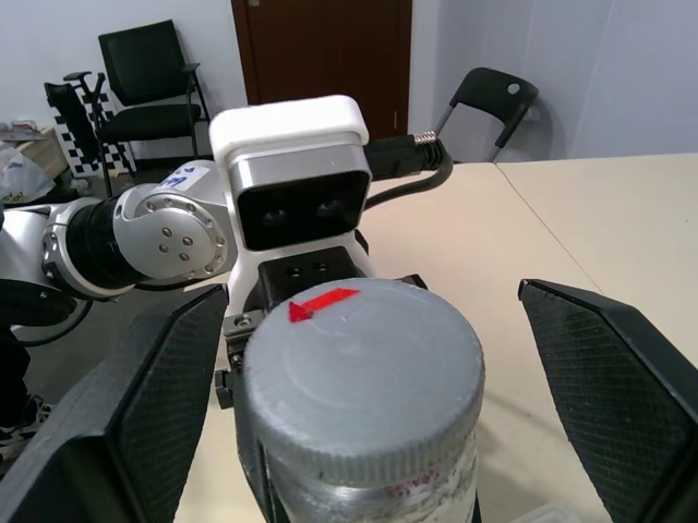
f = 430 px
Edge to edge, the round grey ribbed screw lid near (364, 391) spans 4 centimeters.
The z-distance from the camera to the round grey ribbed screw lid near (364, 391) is 7 centimeters.
